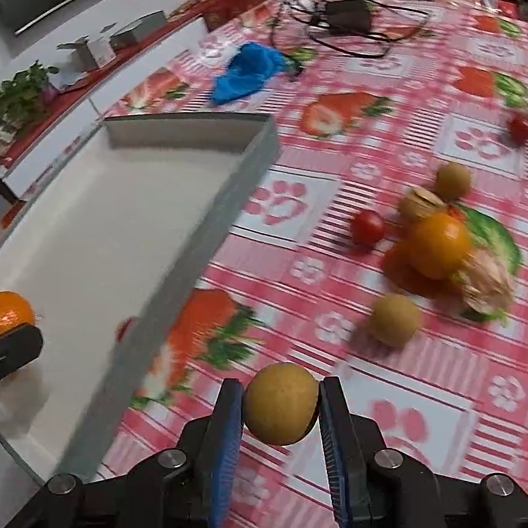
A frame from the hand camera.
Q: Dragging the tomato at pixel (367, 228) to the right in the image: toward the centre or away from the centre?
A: away from the centre
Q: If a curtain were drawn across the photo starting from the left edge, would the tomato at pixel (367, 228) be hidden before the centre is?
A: no
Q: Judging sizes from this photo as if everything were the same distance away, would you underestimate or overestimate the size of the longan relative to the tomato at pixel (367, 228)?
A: overestimate
